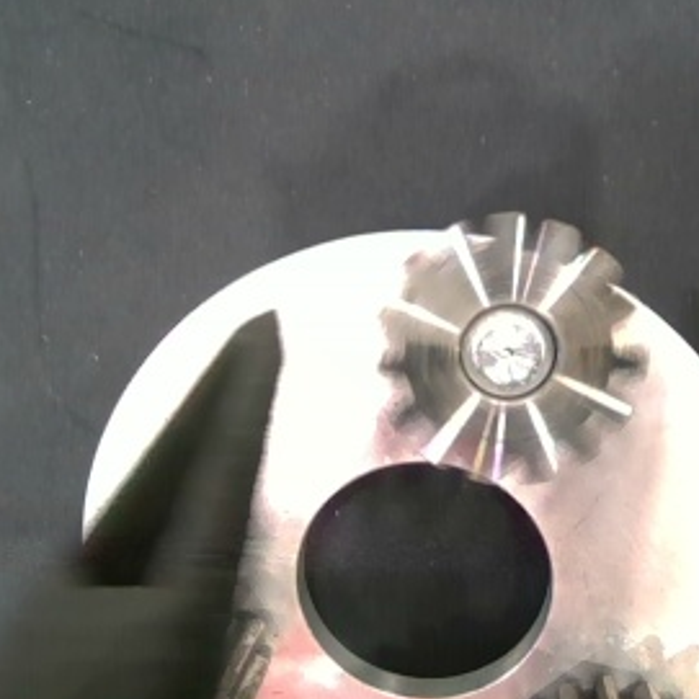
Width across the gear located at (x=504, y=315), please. 3.5cm or so.
